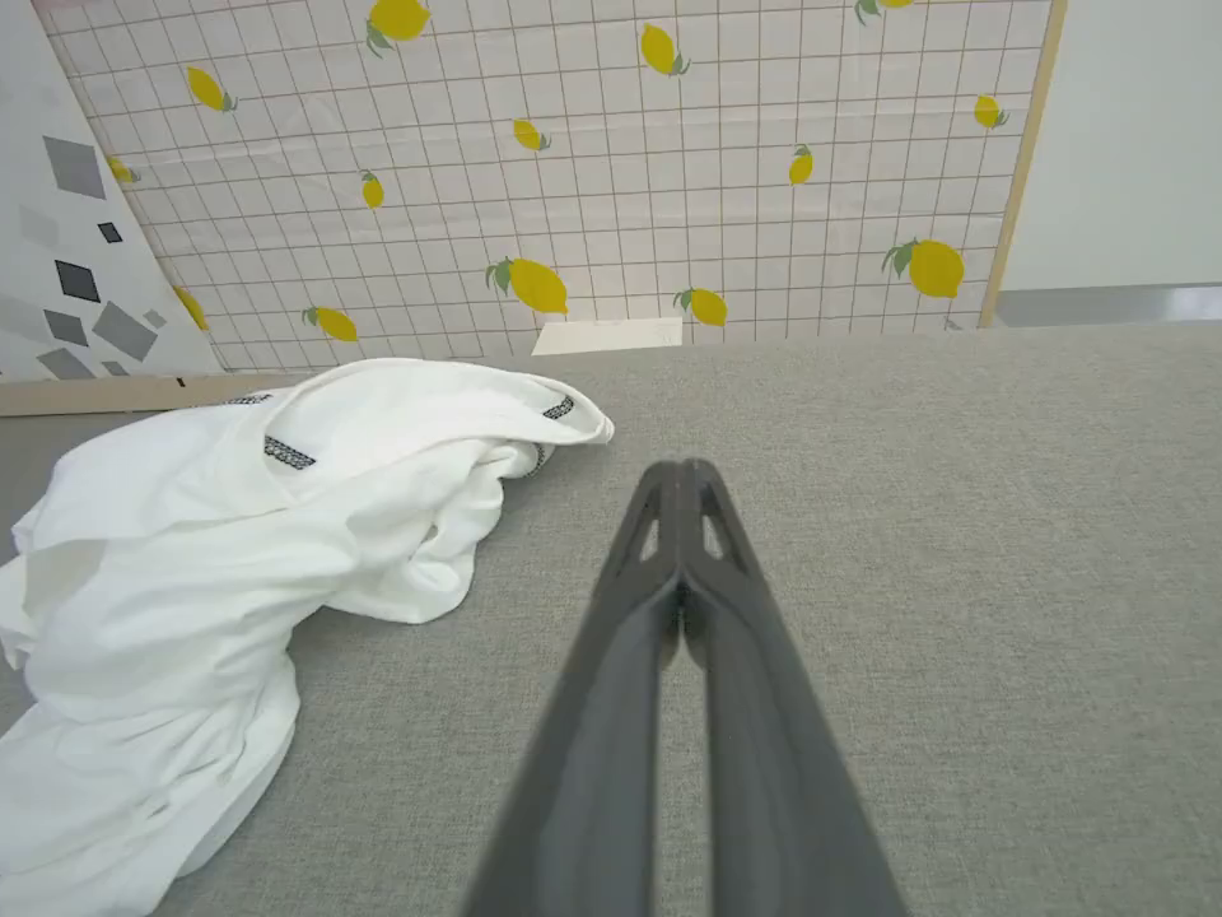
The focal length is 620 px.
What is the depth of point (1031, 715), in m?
0.210
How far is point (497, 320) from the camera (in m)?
0.991
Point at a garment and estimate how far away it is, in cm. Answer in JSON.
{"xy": [229, 573], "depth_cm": 21.0}
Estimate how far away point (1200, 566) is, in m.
0.251
